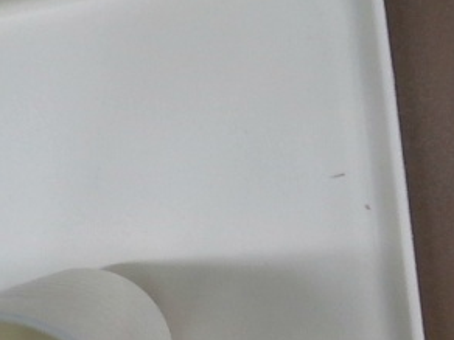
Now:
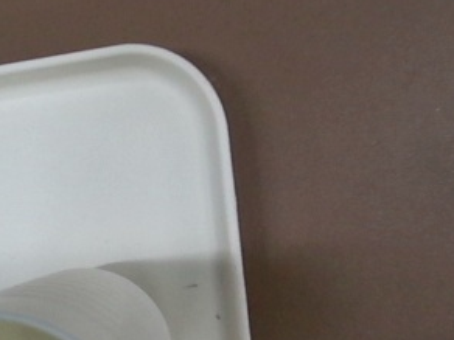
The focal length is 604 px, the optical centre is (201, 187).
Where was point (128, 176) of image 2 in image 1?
[266, 65]
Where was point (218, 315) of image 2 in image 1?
[365, 208]
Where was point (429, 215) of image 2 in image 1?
out of view
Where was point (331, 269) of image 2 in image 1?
out of view
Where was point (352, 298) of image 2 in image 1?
out of view
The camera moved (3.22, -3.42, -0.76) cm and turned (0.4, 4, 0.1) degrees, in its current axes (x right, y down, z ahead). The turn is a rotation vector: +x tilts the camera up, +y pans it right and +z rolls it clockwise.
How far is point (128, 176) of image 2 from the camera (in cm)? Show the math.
In image 1: (266, 65)
Lens distortion: small
Corrected for the turn = (266, 65) rotated by (-0.4, -4, -0.1) degrees = (223, 70)
Shift in y = 70 - 176 = -106 px
Pixels from centre = 70 - 187 = -117 px
Depth = (focal length · move down - pixels from centre · move ahead) / shift = (604 · (-3.42) - (-117) · (-0.76)) / (-106) = (-2065.68 - 88.92) / (-106) = -2154.6 / (-106) = 20.3 cm
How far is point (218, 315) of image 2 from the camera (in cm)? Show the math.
In image 1: (365, 208)
Lens distortion: small
Corrected for the turn = (365, 208) rotated by (-0.4, -4, -0.1) degrees = (321, 212)
Shift in x = 321 - 218 = 103 px
Pixels from centre = 321 - 201 = 120 px
Depth = (focal length · move right - pixels from centre · move ahead) / shift = (604 · 3.22 - 120 · (-0.76)) / 103 = (1944.88 - (-91.2)) / 103 = 2036.08 / 103 = 19.8 cm
